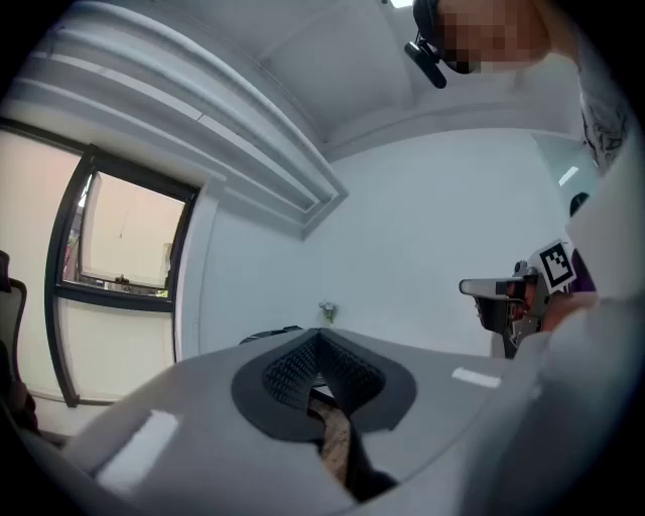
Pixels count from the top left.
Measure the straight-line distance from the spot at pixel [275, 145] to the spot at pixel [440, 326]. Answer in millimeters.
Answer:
1633 mm
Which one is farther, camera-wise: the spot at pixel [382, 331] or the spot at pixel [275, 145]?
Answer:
The spot at pixel [382, 331]
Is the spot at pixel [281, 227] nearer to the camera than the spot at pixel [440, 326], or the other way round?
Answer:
The spot at pixel [440, 326]
